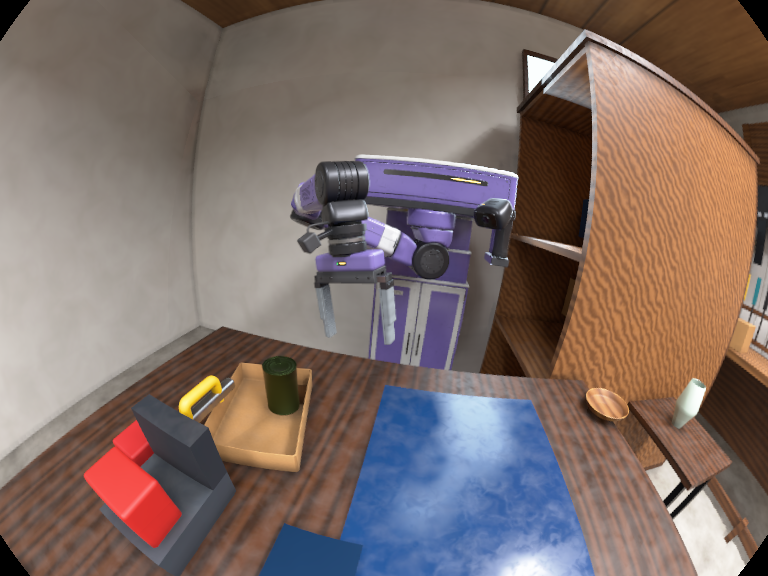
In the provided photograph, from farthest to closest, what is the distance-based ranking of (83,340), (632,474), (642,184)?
(83,340) → (642,184) → (632,474)

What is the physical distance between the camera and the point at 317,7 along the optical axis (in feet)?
4.860

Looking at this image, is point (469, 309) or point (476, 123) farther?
point (469, 309)

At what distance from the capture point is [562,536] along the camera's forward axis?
28.8 cm

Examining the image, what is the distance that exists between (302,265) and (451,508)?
2.002 meters

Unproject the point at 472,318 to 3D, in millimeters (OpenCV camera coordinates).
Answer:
(681, 235, 2034)

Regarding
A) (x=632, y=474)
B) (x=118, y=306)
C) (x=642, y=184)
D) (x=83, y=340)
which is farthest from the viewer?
(x=118, y=306)

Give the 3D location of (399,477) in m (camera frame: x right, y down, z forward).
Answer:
(0.032, 0.390, 0.472)

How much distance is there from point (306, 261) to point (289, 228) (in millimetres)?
302

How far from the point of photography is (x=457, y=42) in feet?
4.800

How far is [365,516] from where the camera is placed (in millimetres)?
375

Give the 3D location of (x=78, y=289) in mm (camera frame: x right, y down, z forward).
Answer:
(-2142, 11, 1061)

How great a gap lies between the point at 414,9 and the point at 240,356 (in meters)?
2.677

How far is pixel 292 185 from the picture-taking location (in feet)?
6.478

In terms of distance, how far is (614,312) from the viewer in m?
0.777

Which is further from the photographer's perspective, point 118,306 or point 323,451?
point 118,306

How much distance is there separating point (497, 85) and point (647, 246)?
158.9 centimetres

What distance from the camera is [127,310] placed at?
1554 millimetres

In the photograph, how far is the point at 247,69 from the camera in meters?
1.730

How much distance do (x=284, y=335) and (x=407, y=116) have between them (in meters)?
2.075

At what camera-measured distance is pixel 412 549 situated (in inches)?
12.25

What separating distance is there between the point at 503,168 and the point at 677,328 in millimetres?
1505

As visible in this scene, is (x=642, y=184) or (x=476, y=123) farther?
(x=476, y=123)
